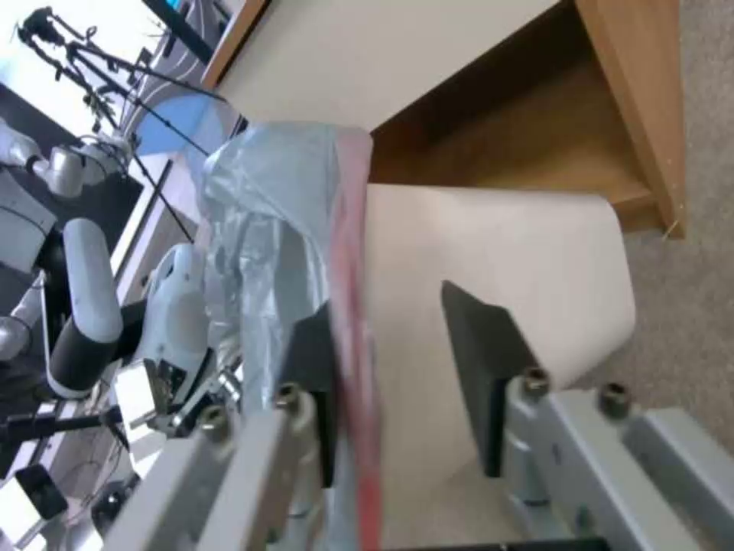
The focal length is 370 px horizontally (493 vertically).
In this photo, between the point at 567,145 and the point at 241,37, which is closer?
the point at 241,37

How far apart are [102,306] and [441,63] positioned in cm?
124.5

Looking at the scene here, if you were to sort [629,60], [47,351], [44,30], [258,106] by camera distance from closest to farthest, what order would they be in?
1. [629,60]
2. [258,106]
3. [47,351]
4. [44,30]

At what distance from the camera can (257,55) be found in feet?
1.35

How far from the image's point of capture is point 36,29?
1913 mm

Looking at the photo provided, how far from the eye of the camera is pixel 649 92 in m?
0.37

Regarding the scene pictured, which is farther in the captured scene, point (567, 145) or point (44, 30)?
point (44, 30)

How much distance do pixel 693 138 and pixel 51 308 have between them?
69.43 inches

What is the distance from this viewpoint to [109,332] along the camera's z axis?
1163 mm

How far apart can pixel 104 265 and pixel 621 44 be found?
4.879 feet

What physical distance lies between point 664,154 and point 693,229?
0.09 m

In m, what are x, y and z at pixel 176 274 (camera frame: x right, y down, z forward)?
(-0.705, 0.002, 1.371)

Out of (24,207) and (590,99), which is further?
(24,207)

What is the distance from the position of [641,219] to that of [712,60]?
194 millimetres

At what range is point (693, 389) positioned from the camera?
1.207 ft

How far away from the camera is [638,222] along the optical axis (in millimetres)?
449

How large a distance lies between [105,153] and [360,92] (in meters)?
1.32

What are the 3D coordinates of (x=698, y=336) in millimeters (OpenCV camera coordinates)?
(343, 49, 381)

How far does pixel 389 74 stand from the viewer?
0.39 m

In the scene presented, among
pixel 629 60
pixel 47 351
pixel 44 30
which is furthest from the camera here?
pixel 44 30

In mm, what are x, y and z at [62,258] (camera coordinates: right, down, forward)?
(-1091, -40, 1321)

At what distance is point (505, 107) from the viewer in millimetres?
616

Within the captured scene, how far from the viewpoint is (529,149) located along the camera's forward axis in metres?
0.55
